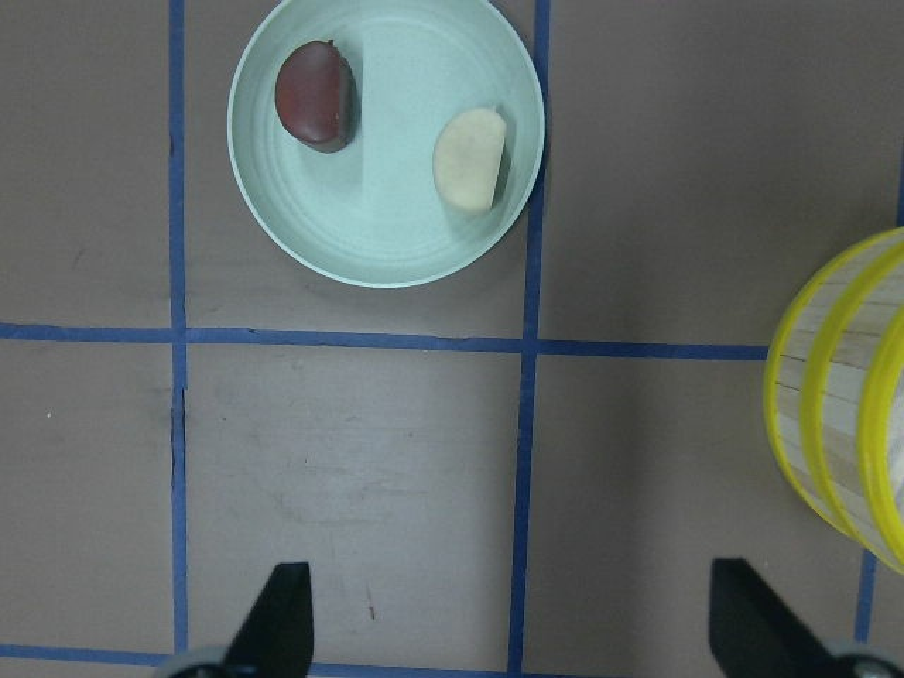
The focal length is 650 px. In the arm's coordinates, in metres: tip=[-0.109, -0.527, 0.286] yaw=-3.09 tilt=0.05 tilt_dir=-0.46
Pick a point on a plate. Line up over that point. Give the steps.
Plate: at (359, 212)
Going straight down, the gripper lands at: (491, 390)
Offset right in the image ≈ -0.087 m
Offset up in the image ≈ 0.121 m
Image right, in the arm's axes = (cos(yaw), sin(yaw)) = (cos(-3.09), sin(-3.09)) = (-0.999, -0.052)
Image up, in the arm's axes = (-sin(yaw), cos(yaw)) = (0.052, -0.999)
Move = offset right × image right + offset up × image up = -0.087 × (-0.999, -0.052) + 0.121 × (0.052, -0.999) = (0.093, -0.116) m
New position = tip + move = (-0.109, -0.527) + (0.093, -0.116) = (-0.016, -0.643) m
Distance to move = √(0.093² + (-0.116)²) = 0.149 m
Lined up before the move (within 0.02 m)? 0.149 ≥ 0.02, so no
